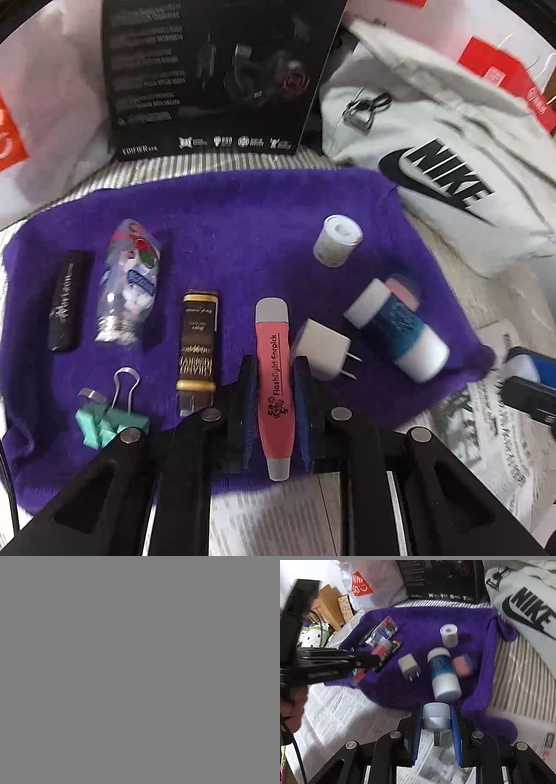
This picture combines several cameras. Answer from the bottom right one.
Prompt: How far back from the lens is the grey cylinder located at <436, 716>?
Response: Estimated at 10.4 cm.

Prompt: How far back from the lens is the spot at <503, 680>?
Response: Estimated at 19.2 cm.

Prompt: How far back from the lens is the spot at <502, 652>?
Response: Estimated at 21.9 cm.

Prompt: How far back from the lens is the spot at <380, 724>?
Response: Estimated at 21.6 cm.

Prompt: How far back from the lens is the spot at <391, 725>?
Response: Estimated at 21.0 cm.

